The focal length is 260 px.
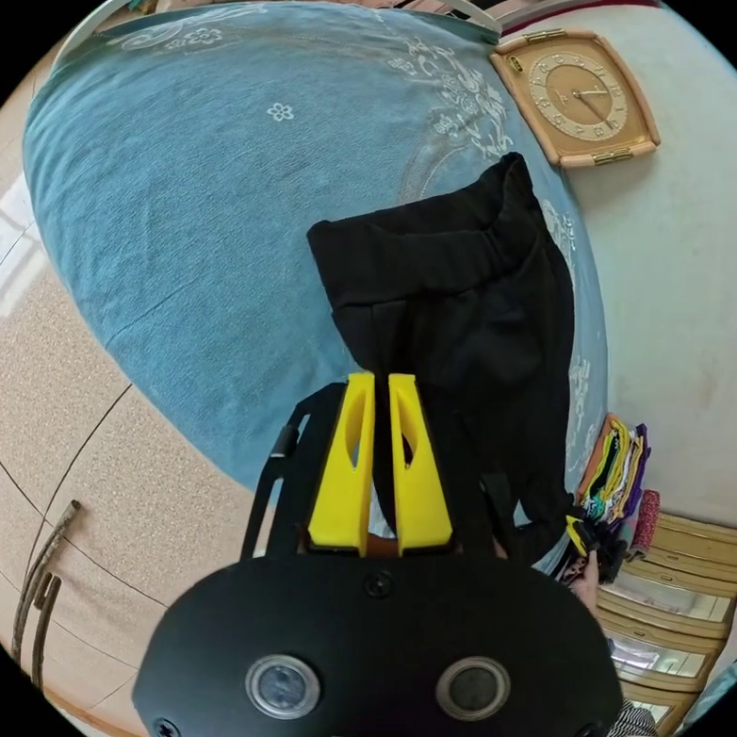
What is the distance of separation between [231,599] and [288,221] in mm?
247

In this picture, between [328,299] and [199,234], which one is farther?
[328,299]

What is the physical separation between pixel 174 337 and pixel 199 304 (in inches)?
1.21

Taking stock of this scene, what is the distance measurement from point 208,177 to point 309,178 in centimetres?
9.2

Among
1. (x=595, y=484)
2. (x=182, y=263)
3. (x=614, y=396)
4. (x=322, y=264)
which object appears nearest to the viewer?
(x=182, y=263)

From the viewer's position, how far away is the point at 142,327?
0.15 metres

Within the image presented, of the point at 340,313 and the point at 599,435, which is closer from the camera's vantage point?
the point at 340,313

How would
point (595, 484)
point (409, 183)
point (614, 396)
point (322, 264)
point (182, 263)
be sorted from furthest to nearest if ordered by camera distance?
1. point (614, 396)
2. point (595, 484)
3. point (409, 183)
4. point (322, 264)
5. point (182, 263)

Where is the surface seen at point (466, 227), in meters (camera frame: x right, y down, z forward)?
(0.132, -0.193, 0.319)

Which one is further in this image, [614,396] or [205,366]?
[614,396]

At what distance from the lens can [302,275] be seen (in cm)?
21.8

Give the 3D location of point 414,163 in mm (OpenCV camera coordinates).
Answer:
(55, -262, 278)

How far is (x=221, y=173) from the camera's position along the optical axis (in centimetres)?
16.8

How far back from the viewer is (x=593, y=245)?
2.425 feet

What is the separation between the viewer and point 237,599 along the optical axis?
40 millimetres

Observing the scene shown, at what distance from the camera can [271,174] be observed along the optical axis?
0.629 feet

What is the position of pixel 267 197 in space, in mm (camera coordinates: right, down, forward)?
(-87, -147, 193)

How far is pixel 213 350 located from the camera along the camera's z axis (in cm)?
18.4

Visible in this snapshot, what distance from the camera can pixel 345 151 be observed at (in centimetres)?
22.7

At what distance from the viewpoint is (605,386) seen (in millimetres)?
1006

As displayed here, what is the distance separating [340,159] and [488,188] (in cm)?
24.9

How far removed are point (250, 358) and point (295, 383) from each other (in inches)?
1.72

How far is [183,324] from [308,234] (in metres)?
0.13
